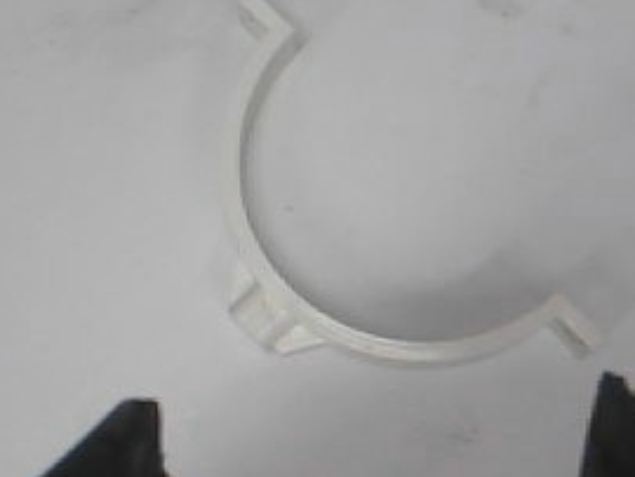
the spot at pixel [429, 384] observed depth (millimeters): 341
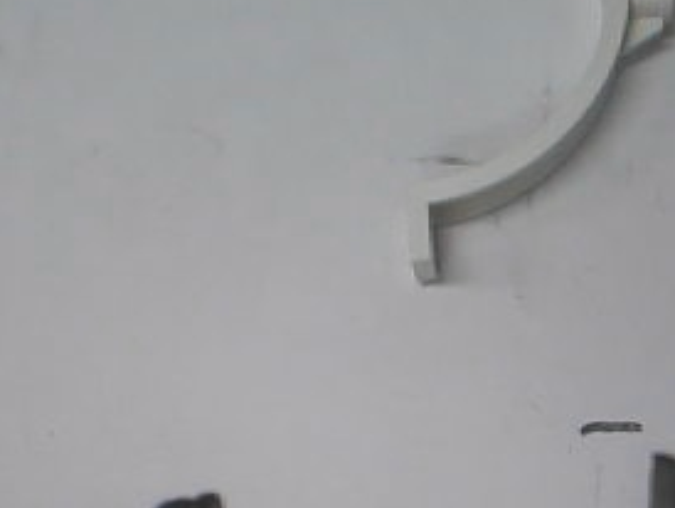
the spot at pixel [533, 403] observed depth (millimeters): 304
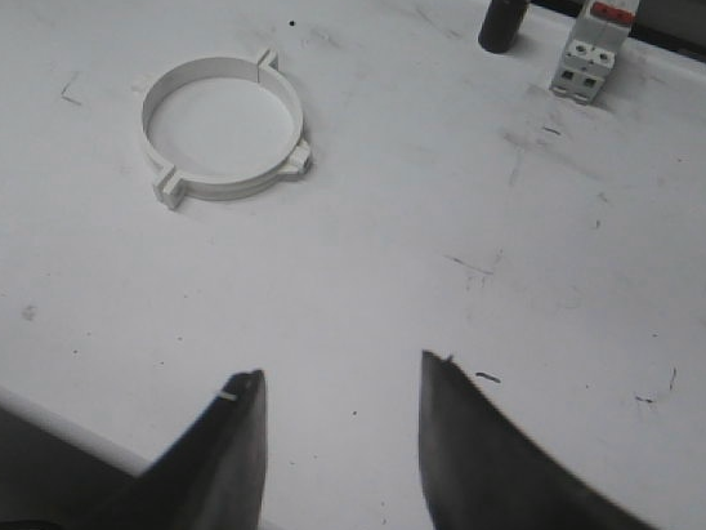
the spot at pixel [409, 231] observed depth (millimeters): 447
